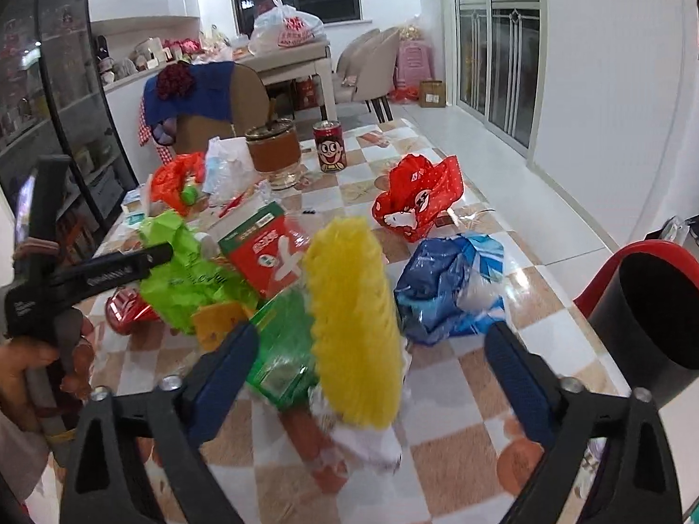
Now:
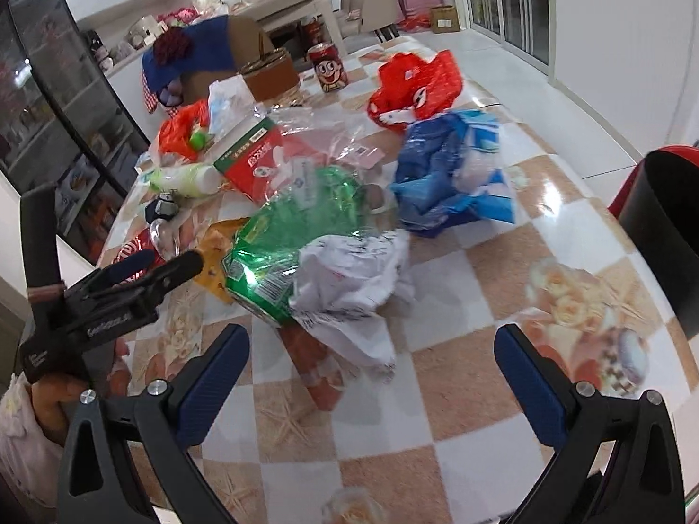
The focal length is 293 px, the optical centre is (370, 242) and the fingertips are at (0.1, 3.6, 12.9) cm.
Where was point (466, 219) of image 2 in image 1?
[464, 334]
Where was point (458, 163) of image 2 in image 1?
[463, 283]
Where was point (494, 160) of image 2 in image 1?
[498, 287]
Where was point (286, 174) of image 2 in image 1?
[290, 267]
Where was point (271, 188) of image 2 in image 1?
[275, 280]
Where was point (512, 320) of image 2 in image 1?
[498, 419]
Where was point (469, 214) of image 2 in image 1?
[469, 332]
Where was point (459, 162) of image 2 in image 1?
[464, 283]
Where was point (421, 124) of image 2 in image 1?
[430, 241]
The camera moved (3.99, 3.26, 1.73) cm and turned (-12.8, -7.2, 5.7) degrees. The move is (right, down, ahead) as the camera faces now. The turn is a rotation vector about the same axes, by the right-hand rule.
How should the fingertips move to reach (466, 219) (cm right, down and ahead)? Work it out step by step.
Same point in image 1: (464, 334)
Lens distortion: too large to triangulate
Depth by eye ≈ 20.6 cm
Right of the camera ≈ 7.0 cm
Down from the camera ≈ -1.7 cm
From the fingertips = (right, down, depth) − fingertips = (7.0, -1.7, 20.6) − (0.1, 3.6, 12.9) = (6.9, -5.3, 7.7) cm
Would the fingertips close on that exact spot? no
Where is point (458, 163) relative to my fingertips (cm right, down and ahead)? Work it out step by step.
Same point in image 1: (463, 283)
Lens distortion: small
Corrected for the turn = (463, 283) rotated by (12.8, 7.2, -5.7) degrees = (506, 206)
Shift in x = 506 − 458 = 48 px
Pixels from centre = 506 − 370 = 136 px
Depth = (focal length × move right − pixels from centre × move ahead) / shift = (293 × 3.99 − 136 × 1.73) / 48 = (1169.07 − 235.28) / 48 = 933.79 / 48 = 19.5 cm
Right of the camera ≈ 6.2 cm
Down from the camera ≈ -5.6 cm
From the fingertips = (right, down, depth) − fingertips = (6.2, -5.6, 19.5) − (0.1, 3.6, 12.9) = (6.1, -9.2, 6.6) cm
Would the fingertips close on that exact spot? no
